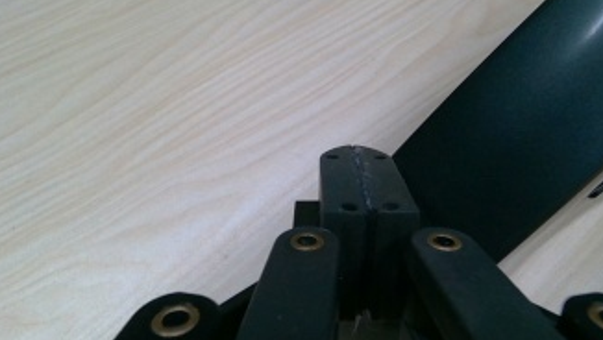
Need depth of the point at (x=87, y=170) from the camera. Report lengths in inches. Digits only.
9.0
So how far away from us is the point at (x=320, y=257) in this picture, in inches? Digits only.
2.9
What depth would a depth sensor at the camera report for the point at (x=148, y=146), in inches? Digits only.
9.3
How far is the point at (x=243, y=74) located from the point at (x=509, y=148), in inches? Digits only.
7.1
Say the depth of the point at (x=56, y=294). Report lengths in inches. Digits only.
7.6
The point at (x=320, y=257) to the point at (x=592, y=276), how far, in inches? Digits only.
7.5
The point at (x=243, y=74) and the point at (x=509, y=148): which of them is farther from the lens?
point at (x=243, y=74)
